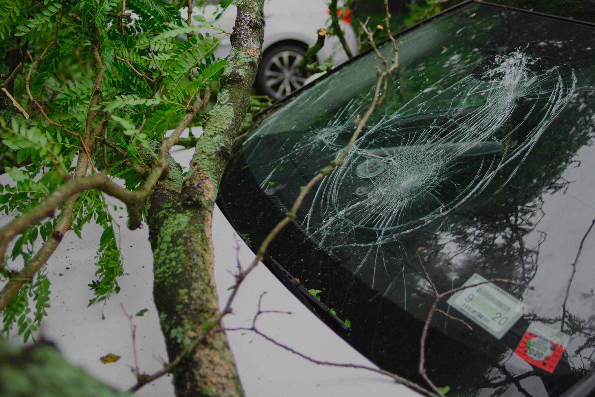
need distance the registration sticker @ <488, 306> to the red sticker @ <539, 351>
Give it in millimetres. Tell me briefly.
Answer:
Somewhere around 83 millimeters.
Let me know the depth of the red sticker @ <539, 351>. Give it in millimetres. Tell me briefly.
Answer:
I'd estimate 578 millimeters.
